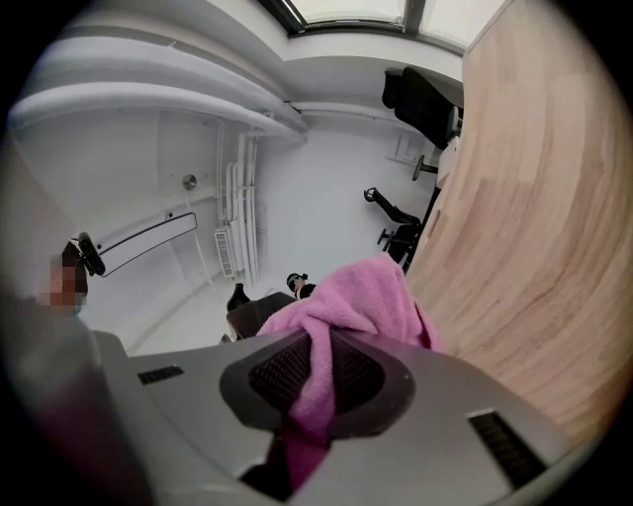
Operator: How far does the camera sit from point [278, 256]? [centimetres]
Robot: 294.9 centimetres
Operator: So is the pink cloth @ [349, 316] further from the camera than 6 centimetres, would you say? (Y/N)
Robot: Y
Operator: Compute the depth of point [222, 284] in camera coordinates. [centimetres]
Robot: 281.6 centimetres
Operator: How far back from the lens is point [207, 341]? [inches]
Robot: 72.6 inches
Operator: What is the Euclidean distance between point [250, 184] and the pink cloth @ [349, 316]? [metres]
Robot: 2.559 metres
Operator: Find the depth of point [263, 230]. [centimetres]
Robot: 280.1 centimetres
